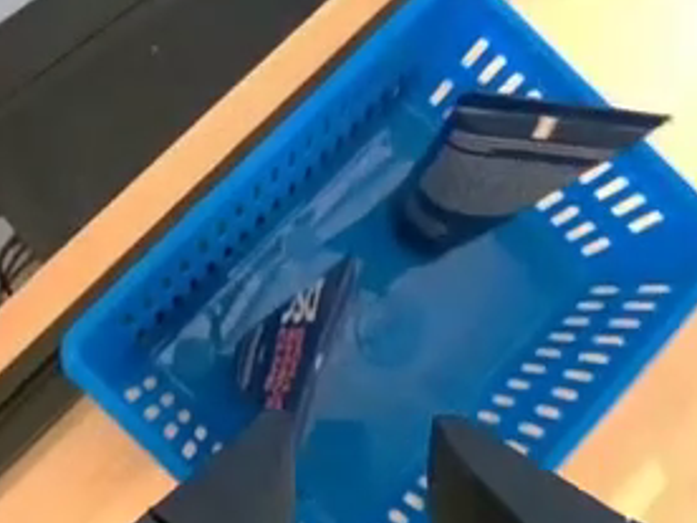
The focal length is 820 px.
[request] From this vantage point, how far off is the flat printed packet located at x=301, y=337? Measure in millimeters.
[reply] Roughly 241 millimeters
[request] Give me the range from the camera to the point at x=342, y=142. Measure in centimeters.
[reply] Roughly 26.0 centimeters
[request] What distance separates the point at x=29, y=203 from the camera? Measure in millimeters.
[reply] Roughly 587 millimeters
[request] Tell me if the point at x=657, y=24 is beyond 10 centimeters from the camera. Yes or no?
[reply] Yes
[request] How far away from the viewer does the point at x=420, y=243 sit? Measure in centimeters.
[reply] Roughly 26.2 centimeters
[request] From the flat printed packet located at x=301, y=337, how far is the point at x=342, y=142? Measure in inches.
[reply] Roughly 2.5 inches
